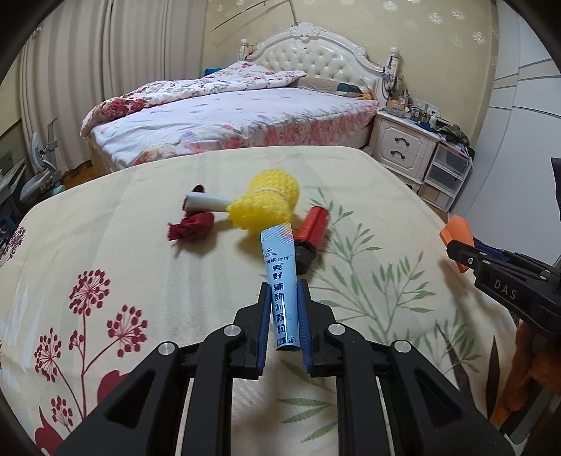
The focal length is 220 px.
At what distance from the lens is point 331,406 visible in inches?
4.01

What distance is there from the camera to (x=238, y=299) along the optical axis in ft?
0.510

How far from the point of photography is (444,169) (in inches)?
50.64

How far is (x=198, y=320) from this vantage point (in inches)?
5.47

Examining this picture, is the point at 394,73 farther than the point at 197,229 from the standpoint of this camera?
Yes

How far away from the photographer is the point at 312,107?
0.852m

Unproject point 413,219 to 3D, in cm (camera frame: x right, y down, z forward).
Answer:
(17.2, -2.3, 24.6)

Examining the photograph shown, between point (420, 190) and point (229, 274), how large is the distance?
1.843 metres

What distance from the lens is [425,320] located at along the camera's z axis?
0.478 feet

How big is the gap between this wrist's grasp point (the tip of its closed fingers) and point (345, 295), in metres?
0.062

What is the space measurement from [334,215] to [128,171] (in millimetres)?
337

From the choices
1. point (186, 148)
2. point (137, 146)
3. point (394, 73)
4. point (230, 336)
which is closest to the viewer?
point (230, 336)

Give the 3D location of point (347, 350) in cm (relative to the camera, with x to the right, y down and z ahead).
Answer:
(2.2, 4.0, 6.6)

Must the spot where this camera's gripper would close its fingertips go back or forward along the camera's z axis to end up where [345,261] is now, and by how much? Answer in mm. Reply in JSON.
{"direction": "forward", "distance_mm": 60}

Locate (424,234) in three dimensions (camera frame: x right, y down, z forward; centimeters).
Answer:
(17.5, -0.2, 22.6)

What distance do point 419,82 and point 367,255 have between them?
6.855ft

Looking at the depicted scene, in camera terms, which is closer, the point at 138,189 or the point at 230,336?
the point at 230,336

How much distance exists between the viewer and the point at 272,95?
1.000 m

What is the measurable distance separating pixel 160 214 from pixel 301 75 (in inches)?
77.50

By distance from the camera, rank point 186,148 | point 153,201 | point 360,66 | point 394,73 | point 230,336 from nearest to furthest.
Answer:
point 230,336 → point 153,201 → point 186,148 → point 394,73 → point 360,66

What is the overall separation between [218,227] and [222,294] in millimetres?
77

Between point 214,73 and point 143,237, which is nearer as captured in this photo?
point 143,237

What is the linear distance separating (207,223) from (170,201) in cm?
9.1

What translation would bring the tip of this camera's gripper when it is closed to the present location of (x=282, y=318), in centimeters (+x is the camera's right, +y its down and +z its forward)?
(0.0, 0.8, -2.5)

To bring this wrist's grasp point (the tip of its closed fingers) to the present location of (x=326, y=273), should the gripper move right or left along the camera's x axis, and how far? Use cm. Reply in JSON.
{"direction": "right", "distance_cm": 3.7}

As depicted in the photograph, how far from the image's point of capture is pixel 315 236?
18.2cm

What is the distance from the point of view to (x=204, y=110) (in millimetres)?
633
